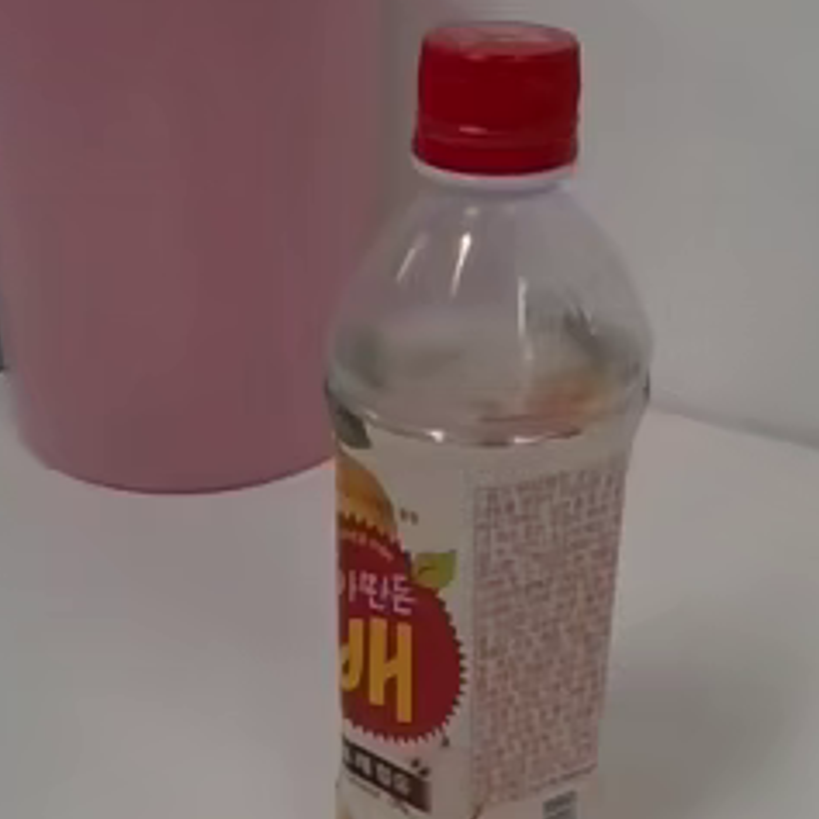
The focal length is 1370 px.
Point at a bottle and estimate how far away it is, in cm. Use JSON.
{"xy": [488, 388], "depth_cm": 25.8}
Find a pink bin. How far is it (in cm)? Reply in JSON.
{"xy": [171, 112], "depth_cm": 44.0}
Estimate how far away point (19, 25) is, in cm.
42.8
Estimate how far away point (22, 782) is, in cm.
38.1
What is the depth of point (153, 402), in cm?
49.4
